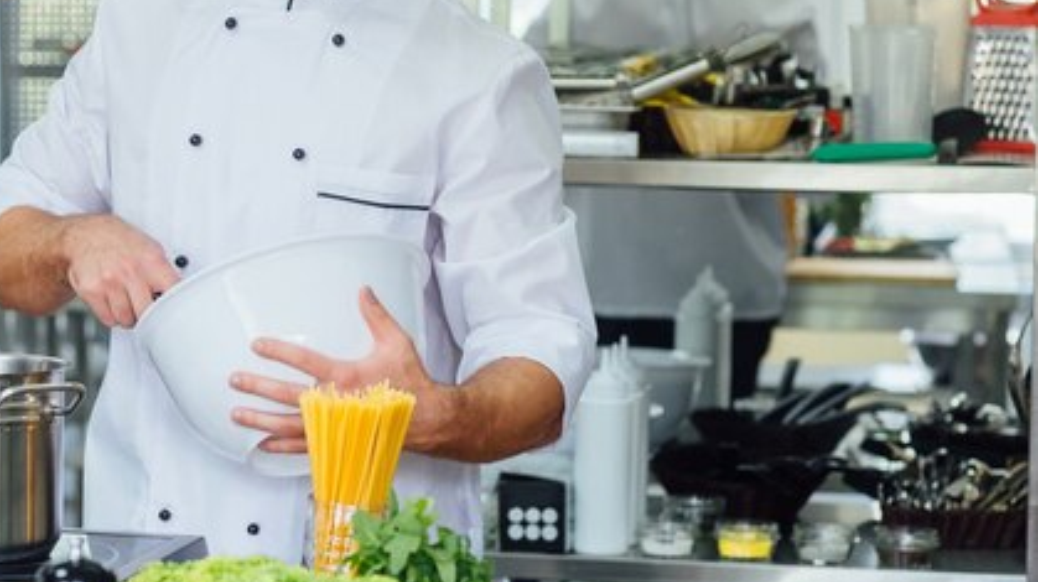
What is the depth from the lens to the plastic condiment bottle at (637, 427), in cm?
337.1
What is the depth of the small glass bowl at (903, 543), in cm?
337.3
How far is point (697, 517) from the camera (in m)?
3.47
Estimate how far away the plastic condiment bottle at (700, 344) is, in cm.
473.4
